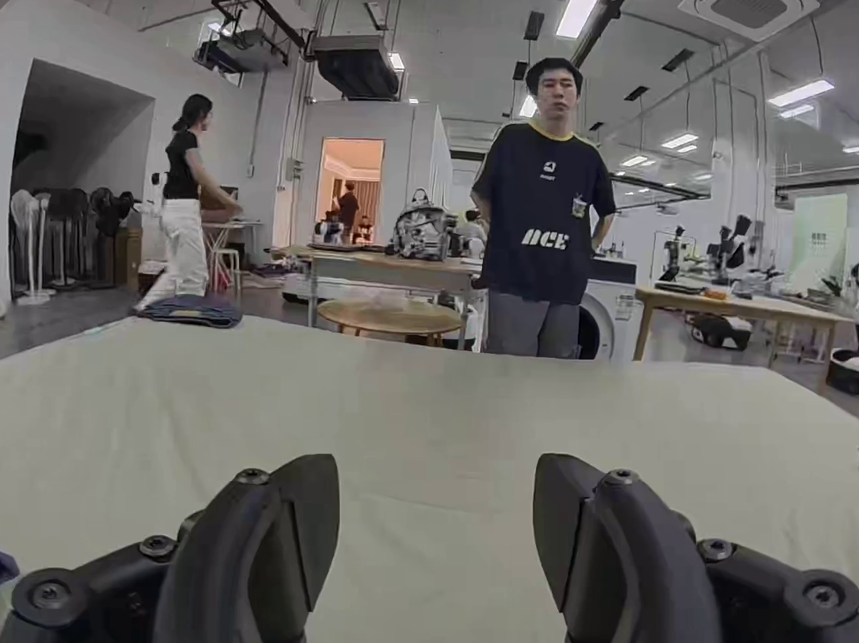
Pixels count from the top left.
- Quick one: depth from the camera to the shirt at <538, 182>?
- Roughly 1.26 m.
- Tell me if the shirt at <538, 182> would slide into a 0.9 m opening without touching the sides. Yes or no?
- Yes.
